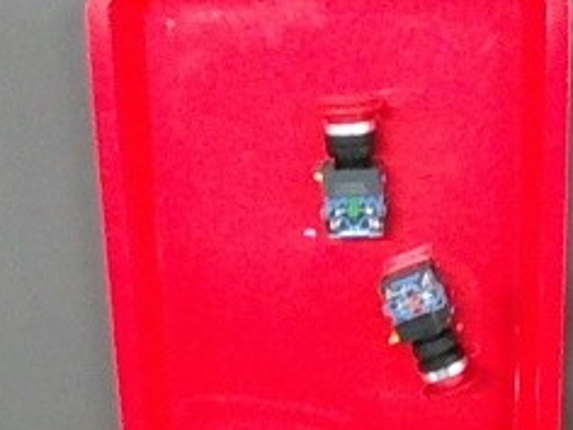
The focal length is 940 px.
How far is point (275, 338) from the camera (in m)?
0.581
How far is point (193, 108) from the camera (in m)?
0.550
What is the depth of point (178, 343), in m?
0.586
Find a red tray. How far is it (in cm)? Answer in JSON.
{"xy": [268, 392], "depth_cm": 59.0}
